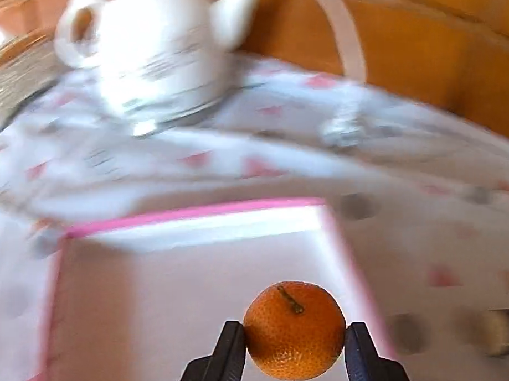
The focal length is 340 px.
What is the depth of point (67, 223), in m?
0.24
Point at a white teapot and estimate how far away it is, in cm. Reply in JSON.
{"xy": [162, 42], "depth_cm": 26.6}
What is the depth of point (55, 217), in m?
0.24
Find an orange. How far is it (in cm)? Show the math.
Pixel: (294, 324)
Opposite edges: (245, 330), (344, 330)
Span in the image = 344 - 245 = 99 px
Real span ~ 3.3 cm
Depth = focal length * real span / span in the image = 340 * 3.3 / 99 = 11.3 cm
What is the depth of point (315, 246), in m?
0.25
